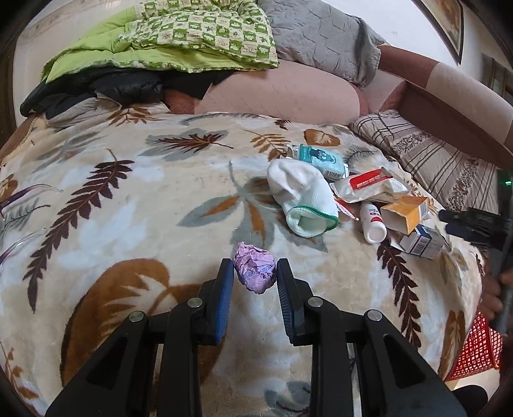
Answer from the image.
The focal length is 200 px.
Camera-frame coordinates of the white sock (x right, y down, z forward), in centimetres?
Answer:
[5.0, -1.5, 20.9]
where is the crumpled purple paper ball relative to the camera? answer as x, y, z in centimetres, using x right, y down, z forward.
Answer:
[0.0, 3.3, 11.0]
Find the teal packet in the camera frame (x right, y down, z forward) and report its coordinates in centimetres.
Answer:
[10.3, -8.3, 28.3]
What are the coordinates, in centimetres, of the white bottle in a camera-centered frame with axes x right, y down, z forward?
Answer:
[14.0, 1.2, 20.7]
